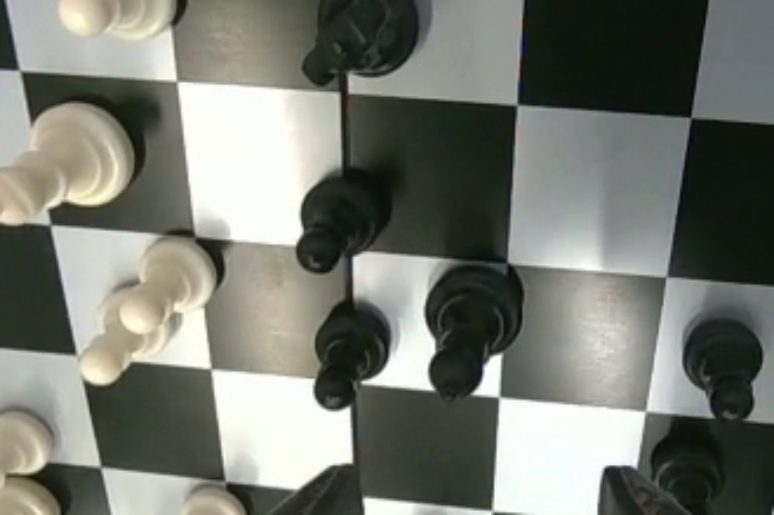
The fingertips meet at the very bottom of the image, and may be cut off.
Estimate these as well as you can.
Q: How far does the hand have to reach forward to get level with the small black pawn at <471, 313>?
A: Around 4.2 cm.
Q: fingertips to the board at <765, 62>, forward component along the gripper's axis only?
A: Around 6.3 cm.
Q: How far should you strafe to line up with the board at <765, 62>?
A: Right by 5.1 cm.
